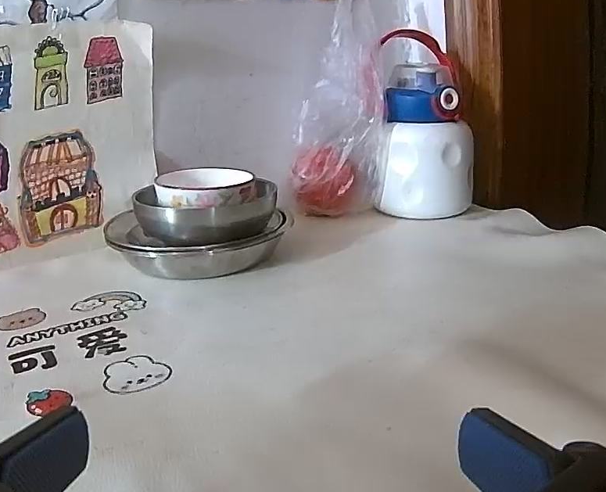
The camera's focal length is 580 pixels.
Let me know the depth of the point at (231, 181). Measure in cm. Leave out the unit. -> 52.9
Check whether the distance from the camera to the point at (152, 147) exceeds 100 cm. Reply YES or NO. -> NO
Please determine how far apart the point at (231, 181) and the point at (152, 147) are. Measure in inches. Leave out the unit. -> 3.8
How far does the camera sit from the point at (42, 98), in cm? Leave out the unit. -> 48.5
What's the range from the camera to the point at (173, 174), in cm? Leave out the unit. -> 51.7
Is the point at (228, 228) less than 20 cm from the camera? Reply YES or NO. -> NO
